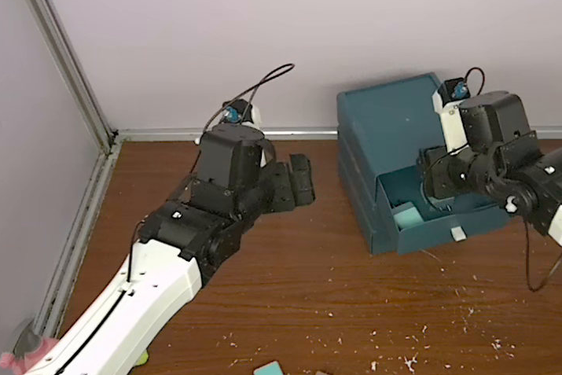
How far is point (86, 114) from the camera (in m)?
1.193
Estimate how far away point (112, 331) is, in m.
0.472
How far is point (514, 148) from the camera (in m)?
0.602
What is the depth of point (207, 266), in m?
0.565
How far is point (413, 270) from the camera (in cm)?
102.1
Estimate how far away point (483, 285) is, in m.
1.001
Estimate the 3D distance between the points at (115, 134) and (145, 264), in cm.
84.7
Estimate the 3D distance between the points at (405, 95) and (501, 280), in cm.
36.9
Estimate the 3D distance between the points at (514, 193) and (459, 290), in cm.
46.4
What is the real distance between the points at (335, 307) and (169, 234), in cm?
48.3
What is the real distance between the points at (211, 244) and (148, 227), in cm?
6.2
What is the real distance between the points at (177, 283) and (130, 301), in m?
0.043
